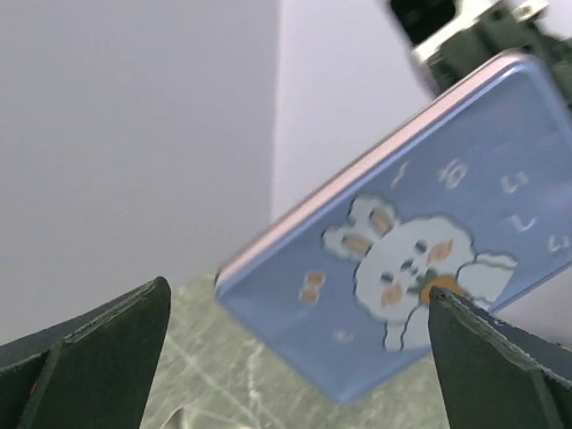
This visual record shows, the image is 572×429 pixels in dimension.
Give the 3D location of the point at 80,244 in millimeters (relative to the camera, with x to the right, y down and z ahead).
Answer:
(-289, 43, 657)

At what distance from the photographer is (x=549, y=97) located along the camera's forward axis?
19.0 centimetres

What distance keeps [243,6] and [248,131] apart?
0.734 feet

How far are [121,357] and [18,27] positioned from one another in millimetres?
537

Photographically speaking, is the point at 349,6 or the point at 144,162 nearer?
the point at 144,162

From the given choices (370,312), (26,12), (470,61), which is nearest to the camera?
(370,312)

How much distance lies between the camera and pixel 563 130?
0.20 m

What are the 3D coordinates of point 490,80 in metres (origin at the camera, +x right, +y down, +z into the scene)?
(0.085, -0.056, 0.188)

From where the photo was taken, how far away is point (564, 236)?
220 mm

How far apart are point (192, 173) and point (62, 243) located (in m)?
0.26

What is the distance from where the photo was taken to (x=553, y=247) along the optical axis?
22.2cm

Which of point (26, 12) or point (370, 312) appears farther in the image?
point (26, 12)

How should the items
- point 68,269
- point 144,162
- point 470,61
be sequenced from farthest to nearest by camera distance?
1. point 144,162
2. point 68,269
3. point 470,61

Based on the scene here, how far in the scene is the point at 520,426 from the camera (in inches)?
3.04

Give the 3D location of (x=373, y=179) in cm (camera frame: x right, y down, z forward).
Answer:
(3.9, -1.6, 20.3)

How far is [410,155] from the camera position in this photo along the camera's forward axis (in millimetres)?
199

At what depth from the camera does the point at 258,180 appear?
3.254ft

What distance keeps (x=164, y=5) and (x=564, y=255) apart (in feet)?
2.10

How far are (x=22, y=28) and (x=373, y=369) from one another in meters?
0.53

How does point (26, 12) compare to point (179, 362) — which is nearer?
point (26, 12)

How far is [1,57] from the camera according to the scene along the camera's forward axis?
518 millimetres

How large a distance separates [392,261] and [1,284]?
1.767 feet

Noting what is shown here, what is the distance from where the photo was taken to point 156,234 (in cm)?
77.6
